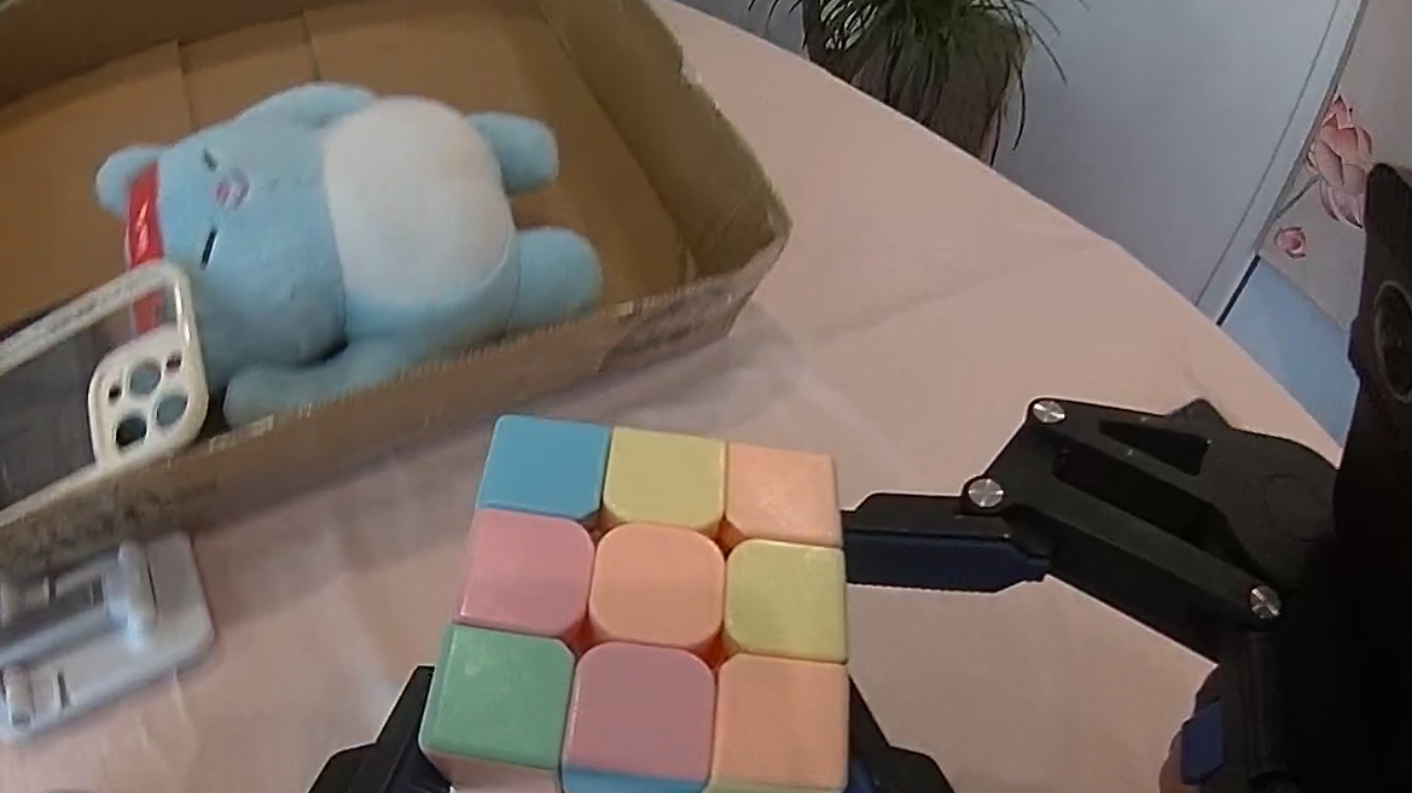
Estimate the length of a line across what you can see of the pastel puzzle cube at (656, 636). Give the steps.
Physical span ~ 5.5 cm
Edge pixels: (455, 612), (846, 660)
Span in pixels = sqrt((846 - 455)**2 + (660 - 612)**2) = 394 px
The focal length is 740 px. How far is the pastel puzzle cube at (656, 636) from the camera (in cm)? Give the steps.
Distance = focal length * physical span / span in pixels = 740 * 5.5 / 394 = 10.3 cm
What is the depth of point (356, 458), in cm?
27.9
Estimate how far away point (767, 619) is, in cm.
10.0
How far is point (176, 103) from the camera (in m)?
0.324
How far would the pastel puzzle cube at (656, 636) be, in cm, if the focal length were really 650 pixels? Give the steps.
Distance = focal length * physical span / span in pixels = 650 * 5.5 / 394 = 9.1 cm
